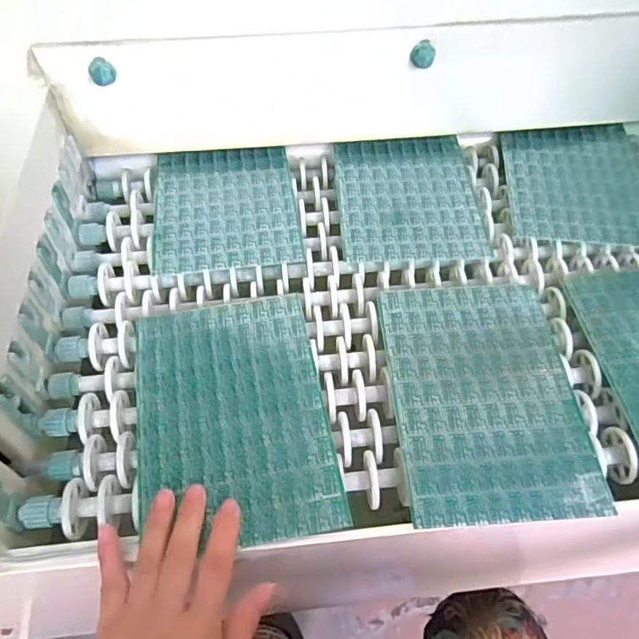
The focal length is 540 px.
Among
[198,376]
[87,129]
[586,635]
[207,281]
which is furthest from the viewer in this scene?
[586,635]

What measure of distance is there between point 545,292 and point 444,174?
0.169m

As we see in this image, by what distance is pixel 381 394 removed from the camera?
17.36 inches

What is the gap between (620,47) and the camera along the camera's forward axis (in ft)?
1.949

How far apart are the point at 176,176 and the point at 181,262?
0.127 m

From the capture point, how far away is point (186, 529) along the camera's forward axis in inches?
13.73

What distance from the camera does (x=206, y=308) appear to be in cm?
46.6

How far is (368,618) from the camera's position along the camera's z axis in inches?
45.55

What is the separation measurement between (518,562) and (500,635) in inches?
4.72

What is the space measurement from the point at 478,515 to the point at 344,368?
0.151 meters

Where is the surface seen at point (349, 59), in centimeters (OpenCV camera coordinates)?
(3.8, -33.4, 69.5)

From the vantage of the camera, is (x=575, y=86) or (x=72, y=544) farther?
(x=575, y=86)

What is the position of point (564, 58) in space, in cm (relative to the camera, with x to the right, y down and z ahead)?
(29.0, -30.8, 63.7)

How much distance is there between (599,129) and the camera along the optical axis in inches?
24.75

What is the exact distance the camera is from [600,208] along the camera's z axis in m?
0.542

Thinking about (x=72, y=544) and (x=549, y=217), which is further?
(x=549, y=217)

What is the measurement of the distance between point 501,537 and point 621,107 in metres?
0.550

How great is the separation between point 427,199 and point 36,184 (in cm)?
36.4

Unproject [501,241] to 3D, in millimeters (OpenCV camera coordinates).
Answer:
(181, -78, 536)

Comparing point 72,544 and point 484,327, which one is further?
point 484,327

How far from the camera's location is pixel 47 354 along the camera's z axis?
453mm

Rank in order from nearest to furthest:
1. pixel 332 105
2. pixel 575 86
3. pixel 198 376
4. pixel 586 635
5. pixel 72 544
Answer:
pixel 72 544 → pixel 198 376 → pixel 575 86 → pixel 332 105 → pixel 586 635

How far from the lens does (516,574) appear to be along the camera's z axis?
702 millimetres
